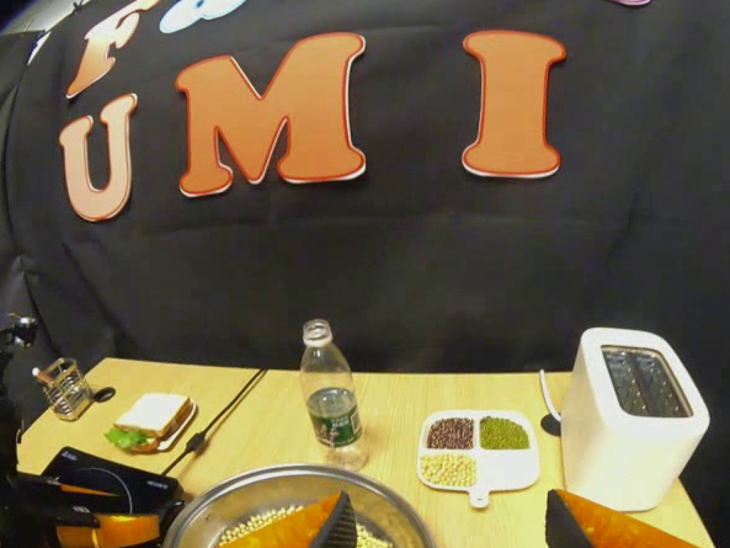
The pot at pixel (x=273, y=478) is at a depth of 34.5 cm.
Looking at the spot at pixel (x=560, y=440) and the spot at pixel (x=645, y=539), the camera sits closer to the spot at pixel (x=645, y=539).
The z-distance from the camera to the spot at pixel (x=650, y=485) is 25.2 cm.
The spot at pixel (x=377, y=51) has a depth from the camera of 49.9 cm.
The z-distance from the camera to the spot at pixel (x=505, y=355) is 64.2 cm.
Between the spot at pixel (x=360, y=458) and the spot at pixel (x=124, y=393), the nearer to the camera turns out to be the spot at pixel (x=360, y=458).
